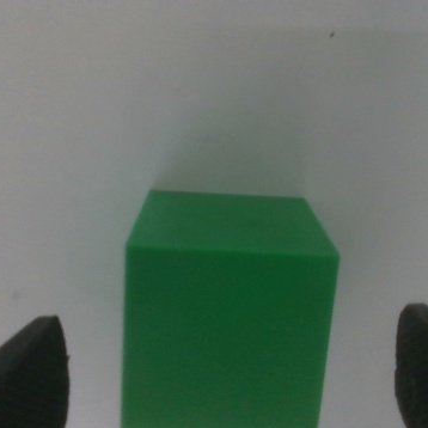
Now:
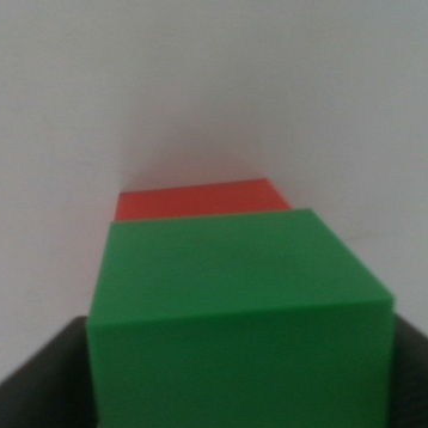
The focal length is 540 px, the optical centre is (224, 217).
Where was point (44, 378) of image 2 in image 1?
on the gripper
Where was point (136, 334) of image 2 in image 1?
moved
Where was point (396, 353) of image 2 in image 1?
on the gripper
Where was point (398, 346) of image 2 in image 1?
on the gripper
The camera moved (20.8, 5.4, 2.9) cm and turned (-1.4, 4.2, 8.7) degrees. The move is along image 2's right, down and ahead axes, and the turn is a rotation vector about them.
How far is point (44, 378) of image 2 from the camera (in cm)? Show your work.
Match in image 1: it moves with the camera, so can't triangulate
Depth by eye ≈ 8.9 cm
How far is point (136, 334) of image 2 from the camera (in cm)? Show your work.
Match in image 1: it moved, so can't triangulate
Depth by eye ≈ 9.5 cm
